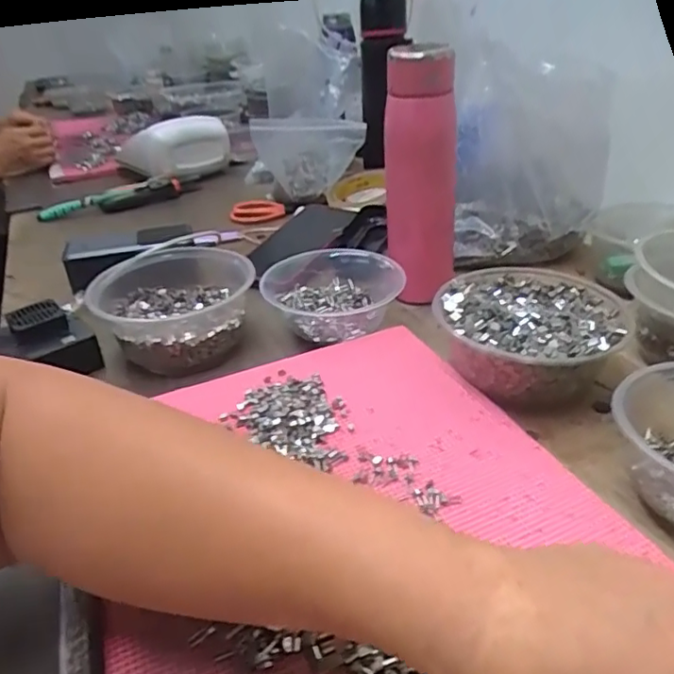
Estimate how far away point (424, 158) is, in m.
0.488
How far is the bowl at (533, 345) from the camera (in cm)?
44.0
